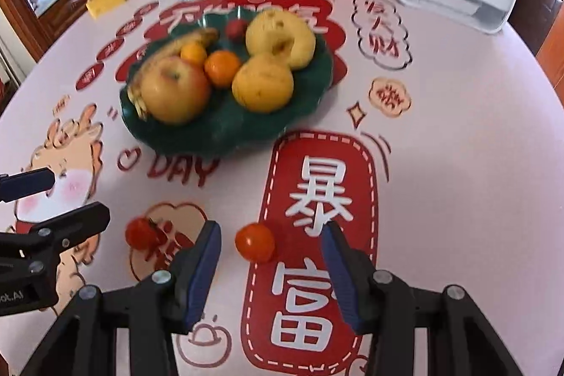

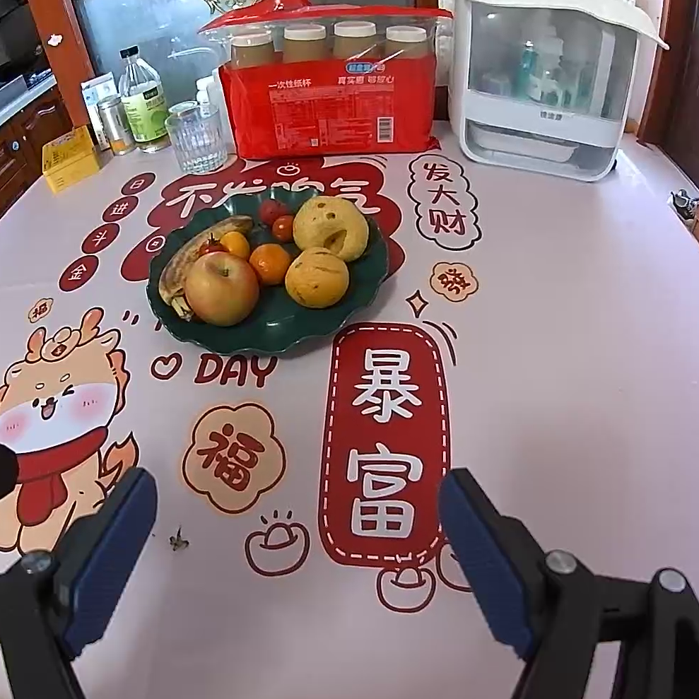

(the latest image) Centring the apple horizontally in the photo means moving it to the right.
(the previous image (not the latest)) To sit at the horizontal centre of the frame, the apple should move right.
